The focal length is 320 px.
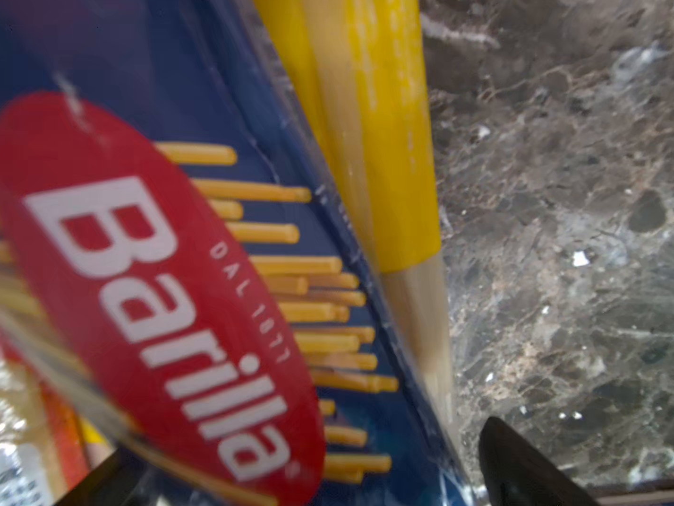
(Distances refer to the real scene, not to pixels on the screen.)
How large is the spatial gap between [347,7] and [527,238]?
4.18 inches

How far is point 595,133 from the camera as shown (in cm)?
12.5

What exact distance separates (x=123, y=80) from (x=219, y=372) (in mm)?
47

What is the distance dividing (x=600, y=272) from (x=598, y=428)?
0.082m

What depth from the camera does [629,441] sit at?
0.172 m

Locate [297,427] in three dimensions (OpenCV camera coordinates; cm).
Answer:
(-0.8, 3.3, 6.5)

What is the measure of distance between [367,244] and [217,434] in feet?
0.194

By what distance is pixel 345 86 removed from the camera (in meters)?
0.083

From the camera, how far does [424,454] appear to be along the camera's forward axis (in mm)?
84

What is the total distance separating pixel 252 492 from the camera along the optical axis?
65 millimetres

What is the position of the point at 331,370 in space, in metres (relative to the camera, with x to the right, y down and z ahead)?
(-0.001, 0.024, 0.068)

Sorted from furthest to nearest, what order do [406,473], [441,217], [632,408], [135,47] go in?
[632,408] > [441,217] > [406,473] > [135,47]

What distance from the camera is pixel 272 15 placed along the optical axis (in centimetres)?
7.6

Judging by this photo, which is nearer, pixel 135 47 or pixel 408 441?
pixel 135 47

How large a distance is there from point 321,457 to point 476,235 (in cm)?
9.9

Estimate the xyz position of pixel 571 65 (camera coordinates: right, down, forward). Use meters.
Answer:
(0.083, -0.062, 0.117)

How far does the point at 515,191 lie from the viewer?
128 mm

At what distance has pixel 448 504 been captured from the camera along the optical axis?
9.1cm

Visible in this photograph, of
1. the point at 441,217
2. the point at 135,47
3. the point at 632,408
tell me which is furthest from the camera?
the point at 632,408

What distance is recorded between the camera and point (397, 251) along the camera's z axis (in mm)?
98

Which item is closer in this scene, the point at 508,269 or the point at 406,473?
the point at 406,473

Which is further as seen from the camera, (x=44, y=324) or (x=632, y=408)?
(x=632, y=408)
